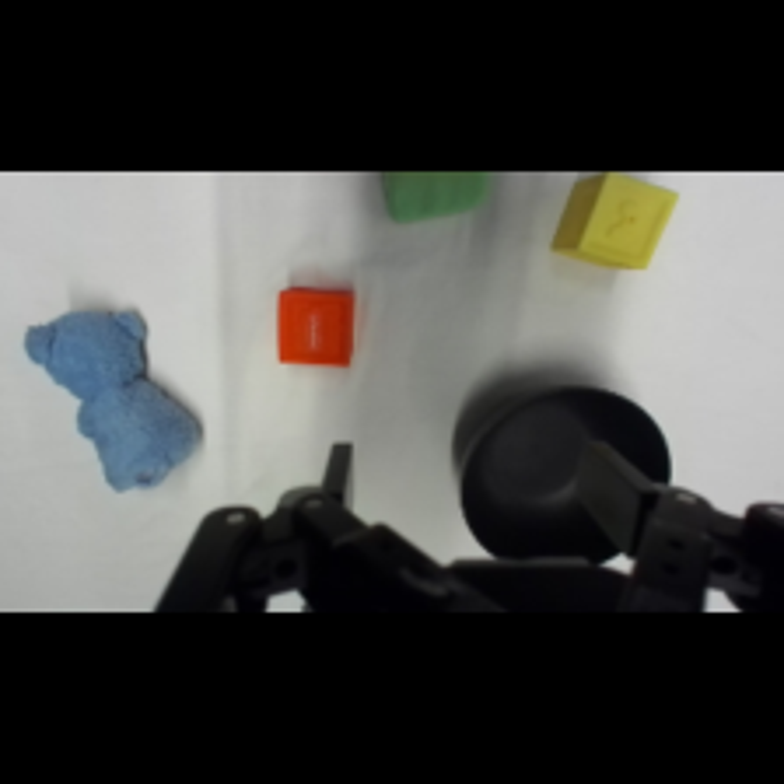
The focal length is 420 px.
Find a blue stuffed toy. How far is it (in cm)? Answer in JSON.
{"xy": [141, 435], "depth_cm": 34.2}
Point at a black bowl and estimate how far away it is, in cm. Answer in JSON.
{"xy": [519, 502], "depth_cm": 41.4}
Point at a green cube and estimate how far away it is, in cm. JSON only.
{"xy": [411, 197], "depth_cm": 32.6}
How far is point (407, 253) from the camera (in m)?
0.358
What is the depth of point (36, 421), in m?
0.397
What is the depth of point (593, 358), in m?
0.388
